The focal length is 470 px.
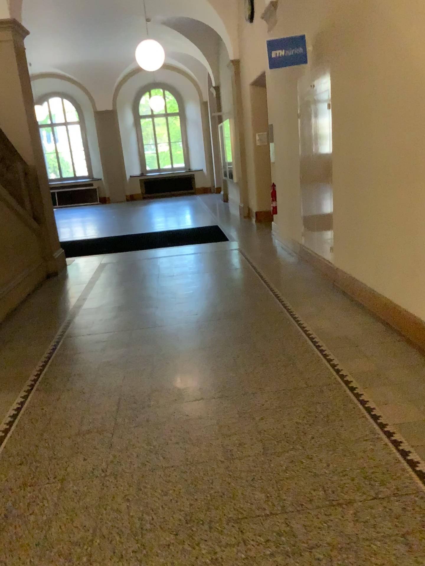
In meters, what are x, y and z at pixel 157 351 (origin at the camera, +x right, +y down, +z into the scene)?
(-0.43, 0.59, 3.70)

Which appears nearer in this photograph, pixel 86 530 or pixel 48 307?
pixel 86 530

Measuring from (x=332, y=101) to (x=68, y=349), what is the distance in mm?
3350

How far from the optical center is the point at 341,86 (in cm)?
427

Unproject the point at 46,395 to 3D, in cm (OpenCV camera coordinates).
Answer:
(-109, 79, 312)

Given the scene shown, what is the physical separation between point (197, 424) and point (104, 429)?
1.74 ft

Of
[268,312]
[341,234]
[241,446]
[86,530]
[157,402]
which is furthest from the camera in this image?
[341,234]

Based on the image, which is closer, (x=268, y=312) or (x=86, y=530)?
(x=86, y=530)

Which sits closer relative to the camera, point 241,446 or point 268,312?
point 241,446

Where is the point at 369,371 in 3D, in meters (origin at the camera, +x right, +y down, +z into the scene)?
(1.02, 0.61, 3.05)

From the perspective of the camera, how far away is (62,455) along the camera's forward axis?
8.12ft

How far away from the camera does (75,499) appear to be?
215 centimetres

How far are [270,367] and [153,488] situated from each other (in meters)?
1.33

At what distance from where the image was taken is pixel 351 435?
242 cm

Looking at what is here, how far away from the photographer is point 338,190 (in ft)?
15.1

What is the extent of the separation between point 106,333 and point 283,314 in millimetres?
1579

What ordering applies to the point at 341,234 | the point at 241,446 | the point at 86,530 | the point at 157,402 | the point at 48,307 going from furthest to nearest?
the point at 48,307, the point at 341,234, the point at 157,402, the point at 241,446, the point at 86,530

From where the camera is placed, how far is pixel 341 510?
1.94 meters

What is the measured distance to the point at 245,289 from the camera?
4.99 metres

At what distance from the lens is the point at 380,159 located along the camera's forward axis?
11.9 feet

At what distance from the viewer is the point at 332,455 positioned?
7.49 feet

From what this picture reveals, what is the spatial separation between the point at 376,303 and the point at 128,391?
7.01 ft

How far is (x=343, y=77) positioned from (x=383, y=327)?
2226 mm
